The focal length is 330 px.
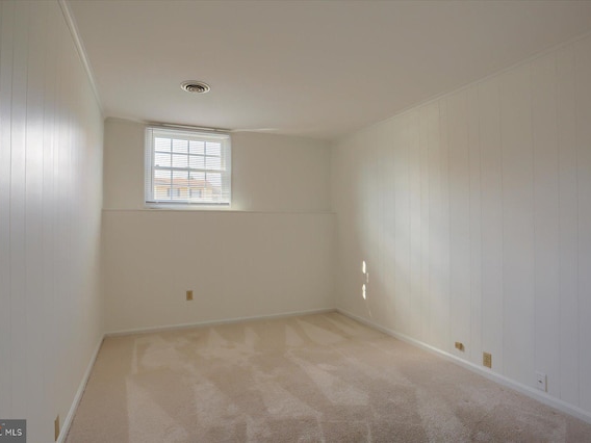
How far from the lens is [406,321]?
141 inches

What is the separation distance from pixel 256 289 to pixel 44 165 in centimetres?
311

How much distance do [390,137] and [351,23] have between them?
6.36ft

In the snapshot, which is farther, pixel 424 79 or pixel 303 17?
pixel 424 79

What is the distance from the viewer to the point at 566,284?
2.26 meters

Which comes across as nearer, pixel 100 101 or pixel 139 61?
pixel 139 61

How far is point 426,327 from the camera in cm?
332

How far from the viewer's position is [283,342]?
3505mm

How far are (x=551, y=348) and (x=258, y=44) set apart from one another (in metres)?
2.91

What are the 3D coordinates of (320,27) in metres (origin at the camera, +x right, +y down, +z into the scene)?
(0.16, -1.20, 2.03)

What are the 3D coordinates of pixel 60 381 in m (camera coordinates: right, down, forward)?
(-1.32, 0.90, 1.80)

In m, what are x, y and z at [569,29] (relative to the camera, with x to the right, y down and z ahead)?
(1.71, -1.20, 2.09)

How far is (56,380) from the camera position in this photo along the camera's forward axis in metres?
1.72

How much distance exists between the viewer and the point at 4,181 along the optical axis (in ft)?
3.63

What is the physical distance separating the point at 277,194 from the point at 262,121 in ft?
3.59

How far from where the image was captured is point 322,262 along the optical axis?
4.76m

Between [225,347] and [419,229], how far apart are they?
2336mm

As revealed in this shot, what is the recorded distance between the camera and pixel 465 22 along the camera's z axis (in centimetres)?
200

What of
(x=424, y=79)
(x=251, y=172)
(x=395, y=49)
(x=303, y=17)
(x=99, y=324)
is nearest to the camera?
(x=303, y=17)

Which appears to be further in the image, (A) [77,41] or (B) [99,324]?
(B) [99,324]

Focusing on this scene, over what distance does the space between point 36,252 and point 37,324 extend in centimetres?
33

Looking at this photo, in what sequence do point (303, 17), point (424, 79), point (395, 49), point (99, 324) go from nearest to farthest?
point (303, 17)
point (395, 49)
point (424, 79)
point (99, 324)

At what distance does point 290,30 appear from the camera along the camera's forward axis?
2057 millimetres
